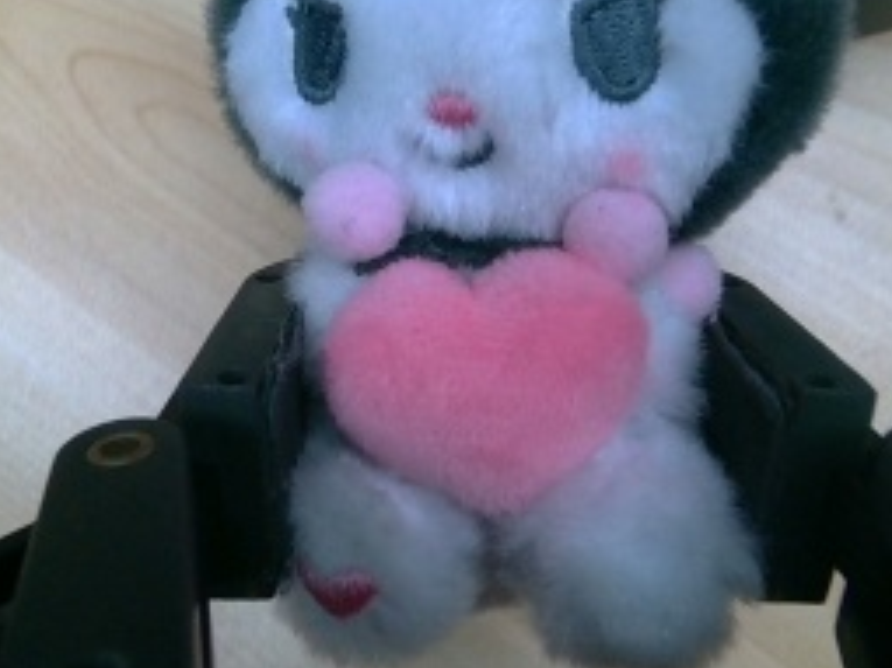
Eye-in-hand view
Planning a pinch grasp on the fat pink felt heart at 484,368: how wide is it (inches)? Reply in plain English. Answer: Width-wise, the fat pink felt heart at 484,368 comes in at 1.0 inches.
